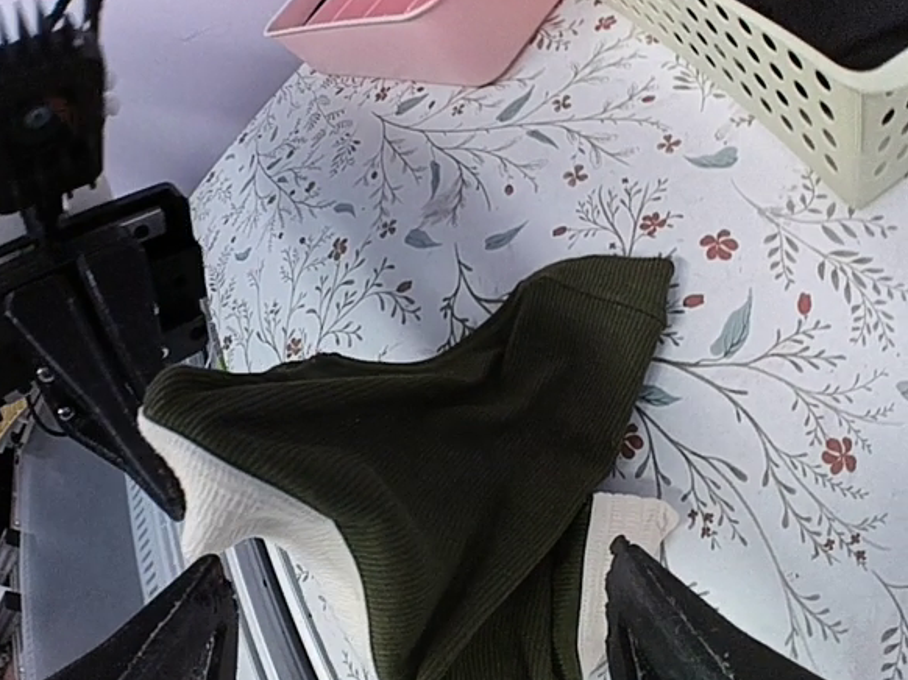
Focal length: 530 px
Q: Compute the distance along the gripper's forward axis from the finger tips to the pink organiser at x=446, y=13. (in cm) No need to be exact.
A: around 29 cm
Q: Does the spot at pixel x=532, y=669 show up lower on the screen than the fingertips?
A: yes
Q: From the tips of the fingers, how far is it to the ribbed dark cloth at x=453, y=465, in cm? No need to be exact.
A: around 9 cm
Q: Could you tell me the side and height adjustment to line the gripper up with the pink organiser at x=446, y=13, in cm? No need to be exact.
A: 2 cm right, 13 cm up
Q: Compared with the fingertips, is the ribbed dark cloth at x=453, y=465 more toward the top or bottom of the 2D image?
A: top
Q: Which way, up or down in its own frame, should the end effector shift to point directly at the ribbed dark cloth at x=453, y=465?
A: down
